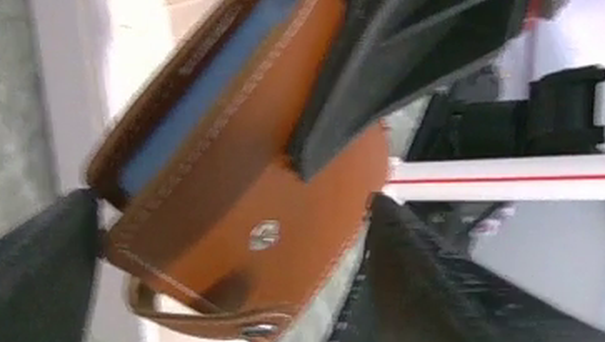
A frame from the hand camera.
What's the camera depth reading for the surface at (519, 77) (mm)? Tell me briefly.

Roughly 751 millimeters.

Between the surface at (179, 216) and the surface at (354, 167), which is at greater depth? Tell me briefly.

the surface at (354, 167)

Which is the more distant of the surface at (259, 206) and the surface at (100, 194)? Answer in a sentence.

The more distant is the surface at (259, 206).

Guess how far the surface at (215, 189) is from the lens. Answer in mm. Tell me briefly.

Depth: 151 millimeters.

